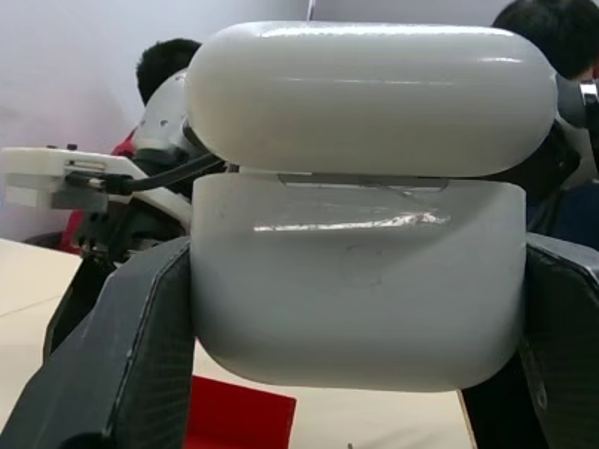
depth at the point at (363, 112) ... 8 cm
proximity winner the point at (104, 247) vs the point at (207, 195) ... the point at (207, 195)
the point at (182, 393) depth estimate ... 8 cm
depth at the point at (250, 350) ... 9 cm
depth of the point at (107, 226) ... 27 cm
depth to the point at (213, 263) ... 9 cm
d(the point at (213, 263), the point at (207, 195)) ... 1 cm
